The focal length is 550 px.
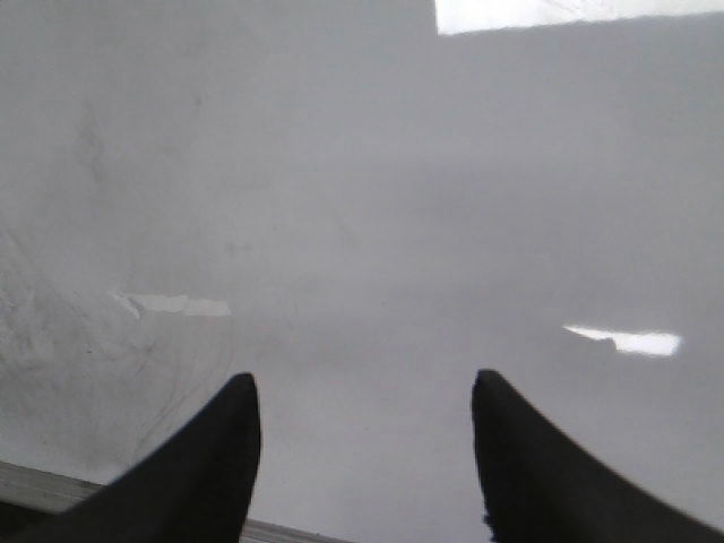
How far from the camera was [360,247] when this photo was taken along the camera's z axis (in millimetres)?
263

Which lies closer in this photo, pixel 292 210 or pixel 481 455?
pixel 481 455

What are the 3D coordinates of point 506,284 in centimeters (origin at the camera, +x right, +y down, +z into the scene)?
(6.2, 1.1, 24.5)

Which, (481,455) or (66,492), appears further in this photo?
(66,492)

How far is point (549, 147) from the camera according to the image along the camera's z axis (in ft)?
0.788

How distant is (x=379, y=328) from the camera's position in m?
0.261

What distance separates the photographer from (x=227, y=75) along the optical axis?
28.3 centimetres

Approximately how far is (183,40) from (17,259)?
0.157 meters

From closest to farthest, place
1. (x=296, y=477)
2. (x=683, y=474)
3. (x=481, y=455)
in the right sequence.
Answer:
(x=481, y=455) → (x=683, y=474) → (x=296, y=477)

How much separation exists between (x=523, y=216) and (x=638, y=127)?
2.28 inches

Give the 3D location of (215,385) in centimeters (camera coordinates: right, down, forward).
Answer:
(-7.7, 6.4, 28.4)

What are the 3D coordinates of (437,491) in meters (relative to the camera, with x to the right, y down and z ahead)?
(0.032, 0.105, 0.254)

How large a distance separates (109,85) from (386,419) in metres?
0.229

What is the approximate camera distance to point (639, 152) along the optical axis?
0.231m

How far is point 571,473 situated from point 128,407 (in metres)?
0.274

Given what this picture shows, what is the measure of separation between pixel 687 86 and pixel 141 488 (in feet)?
0.794

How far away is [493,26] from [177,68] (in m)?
0.161

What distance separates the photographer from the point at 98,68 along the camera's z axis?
30.4 centimetres

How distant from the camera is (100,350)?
302 mm

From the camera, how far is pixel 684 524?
0.215 ft

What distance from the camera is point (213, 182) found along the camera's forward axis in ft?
0.936

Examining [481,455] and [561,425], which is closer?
[481,455]

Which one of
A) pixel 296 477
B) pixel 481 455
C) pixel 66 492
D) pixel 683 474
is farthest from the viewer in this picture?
pixel 66 492
